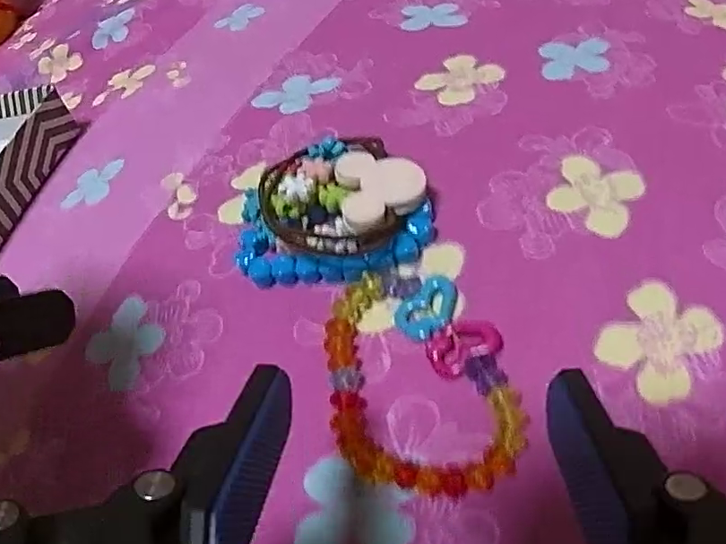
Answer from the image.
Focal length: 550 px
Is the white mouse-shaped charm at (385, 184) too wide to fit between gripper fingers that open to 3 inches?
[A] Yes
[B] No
[B] No
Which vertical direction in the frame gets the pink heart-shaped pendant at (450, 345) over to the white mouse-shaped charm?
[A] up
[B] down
[A] up
